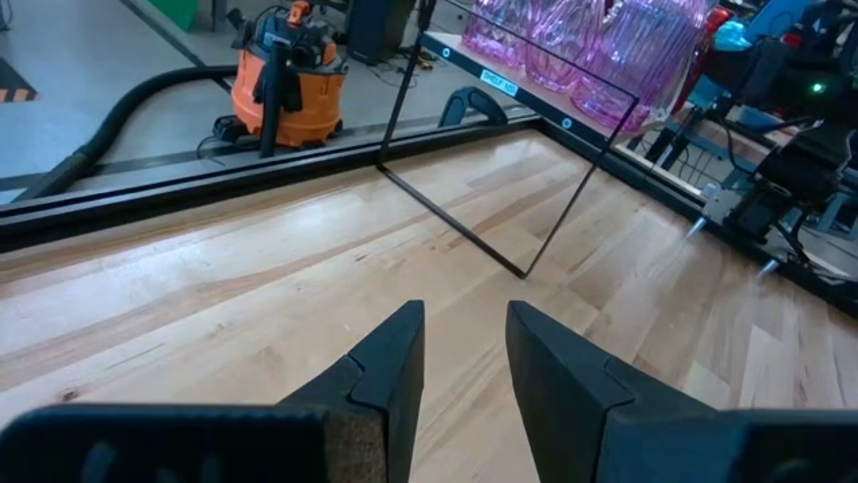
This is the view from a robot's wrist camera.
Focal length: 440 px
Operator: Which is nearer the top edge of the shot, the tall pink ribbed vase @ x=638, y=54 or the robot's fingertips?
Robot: The tall pink ribbed vase @ x=638, y=54.
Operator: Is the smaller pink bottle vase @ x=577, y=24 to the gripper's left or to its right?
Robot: Right.
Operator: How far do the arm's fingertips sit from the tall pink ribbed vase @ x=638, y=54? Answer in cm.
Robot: 31.1cm.
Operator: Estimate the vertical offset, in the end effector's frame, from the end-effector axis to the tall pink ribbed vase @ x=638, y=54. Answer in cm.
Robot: Up: 8.0cm.
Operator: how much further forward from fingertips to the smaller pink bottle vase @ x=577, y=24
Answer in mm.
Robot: 296mm.
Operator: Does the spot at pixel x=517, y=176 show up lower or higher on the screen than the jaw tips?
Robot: Higher.
